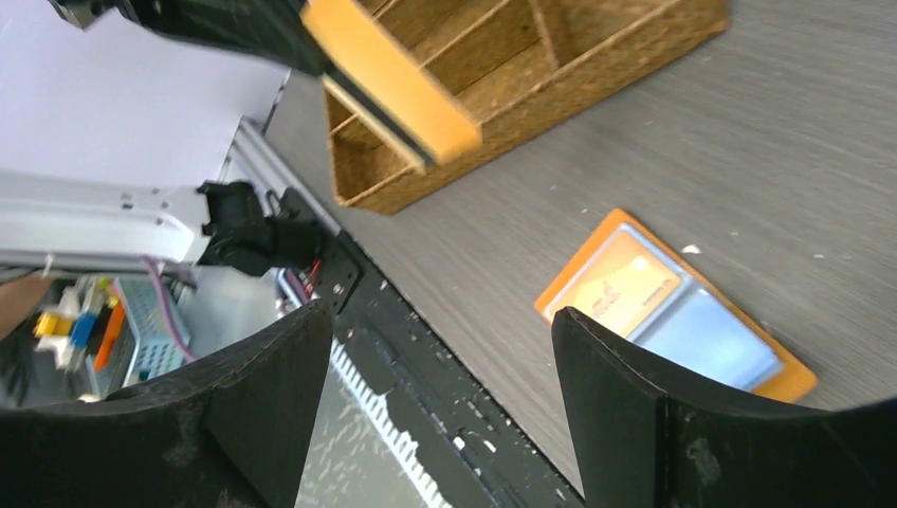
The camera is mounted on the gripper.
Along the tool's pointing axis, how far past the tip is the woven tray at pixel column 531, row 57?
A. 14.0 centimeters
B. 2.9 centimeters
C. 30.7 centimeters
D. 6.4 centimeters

C

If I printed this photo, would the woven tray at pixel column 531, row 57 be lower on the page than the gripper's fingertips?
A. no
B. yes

A

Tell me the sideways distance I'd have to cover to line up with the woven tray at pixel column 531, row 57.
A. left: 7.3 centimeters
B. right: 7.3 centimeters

B

